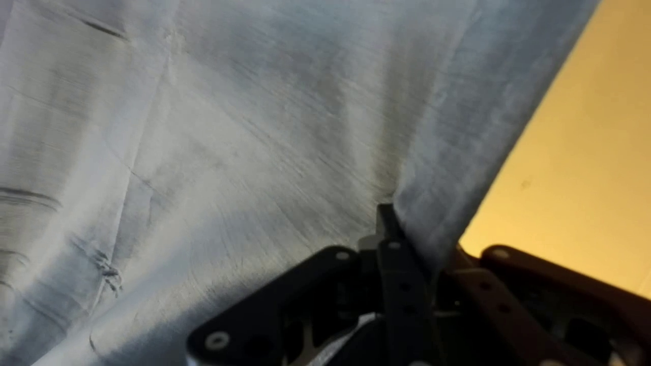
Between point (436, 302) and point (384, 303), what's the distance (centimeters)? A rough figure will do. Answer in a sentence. Point (384, 303) lies at a distance from point (436, 302) of about 3 centimetres.
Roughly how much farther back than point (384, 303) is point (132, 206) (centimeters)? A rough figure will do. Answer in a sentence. From the camera, point (132, 206) is more distant than point (384, 303) by 21 centimetres.
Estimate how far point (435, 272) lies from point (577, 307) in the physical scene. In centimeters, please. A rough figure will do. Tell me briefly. distance from point (577, 307) to point (435, 272) is roughly 4 centimetres
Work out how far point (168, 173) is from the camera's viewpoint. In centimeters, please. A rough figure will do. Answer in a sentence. Seen from the camera, point (168, 173) lies at a depth of 29 centimetres.
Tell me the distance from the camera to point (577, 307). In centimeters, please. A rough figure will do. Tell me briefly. The camera's distance to point (577, 307) comes out to 10 centimetres.
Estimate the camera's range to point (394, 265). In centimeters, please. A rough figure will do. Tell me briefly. In camera coordinates, point (394, 265) has a depth of 11 centimetres.
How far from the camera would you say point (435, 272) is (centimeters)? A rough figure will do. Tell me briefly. In camera coordinates, point (435, 272) has a depth of 12 centimetres.
